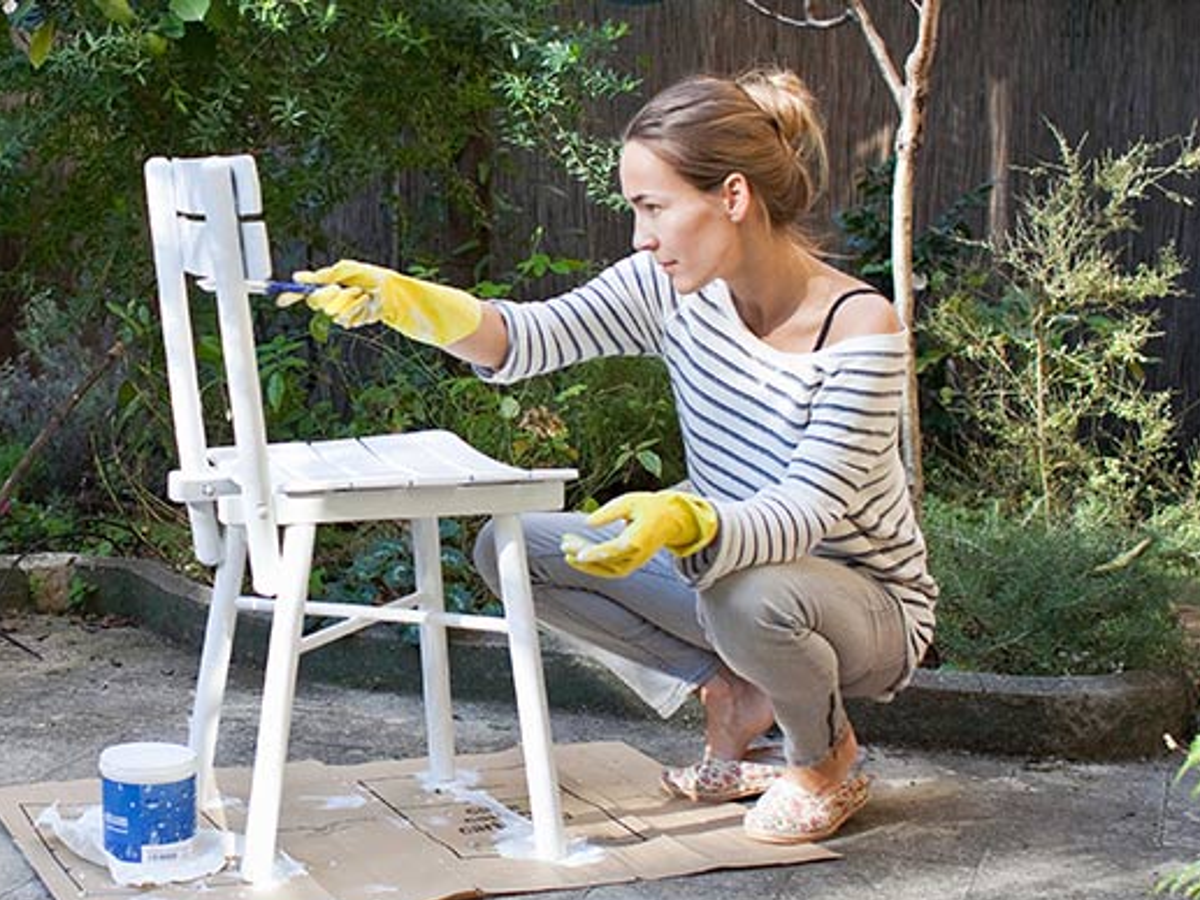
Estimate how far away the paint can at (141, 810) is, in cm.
281.6
